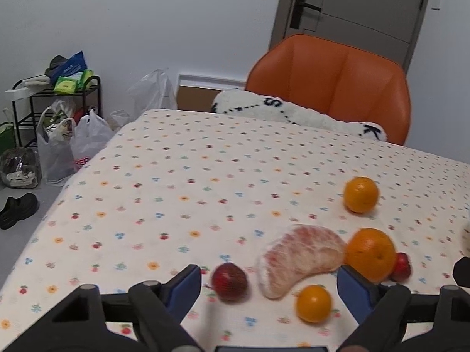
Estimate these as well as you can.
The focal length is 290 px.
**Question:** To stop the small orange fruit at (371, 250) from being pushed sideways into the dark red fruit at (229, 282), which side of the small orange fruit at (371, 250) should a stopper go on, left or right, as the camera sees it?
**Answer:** Left.

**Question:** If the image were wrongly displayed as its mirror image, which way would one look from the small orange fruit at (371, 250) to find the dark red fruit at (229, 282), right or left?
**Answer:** Right.

